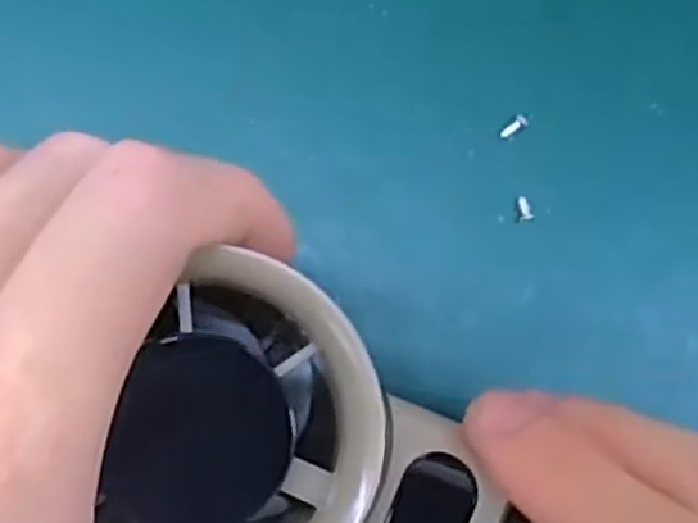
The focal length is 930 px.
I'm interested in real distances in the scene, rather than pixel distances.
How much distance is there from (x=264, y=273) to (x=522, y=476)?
0.169 ft

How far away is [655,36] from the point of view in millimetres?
215

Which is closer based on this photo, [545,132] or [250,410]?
[250,410]

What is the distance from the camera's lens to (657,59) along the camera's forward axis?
0.215 metres

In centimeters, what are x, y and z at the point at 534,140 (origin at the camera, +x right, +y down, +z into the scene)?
(4.1, -2.7, 21.0)

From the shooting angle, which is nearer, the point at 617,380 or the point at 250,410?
the point at 250,410

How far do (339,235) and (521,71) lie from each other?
0.056m

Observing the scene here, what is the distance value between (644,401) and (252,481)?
0.099m

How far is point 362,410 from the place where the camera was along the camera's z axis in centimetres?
14.5

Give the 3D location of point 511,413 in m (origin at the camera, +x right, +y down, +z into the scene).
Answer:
(0.027, 0.026, 0.154)

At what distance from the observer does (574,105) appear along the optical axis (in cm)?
21.2

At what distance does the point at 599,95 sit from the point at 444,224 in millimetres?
47

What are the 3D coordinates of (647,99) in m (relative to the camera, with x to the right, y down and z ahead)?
(0.068, -0.036, 0.214)

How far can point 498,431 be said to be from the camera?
0.497ft

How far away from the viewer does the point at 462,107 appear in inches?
8.24

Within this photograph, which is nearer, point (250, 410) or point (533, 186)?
point (250, 410)

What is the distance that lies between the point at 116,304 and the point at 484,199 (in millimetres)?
105

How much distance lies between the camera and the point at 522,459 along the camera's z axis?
0.147 metres

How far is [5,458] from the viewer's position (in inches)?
4.50

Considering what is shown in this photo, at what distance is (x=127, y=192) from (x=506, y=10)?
117mm

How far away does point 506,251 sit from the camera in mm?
207
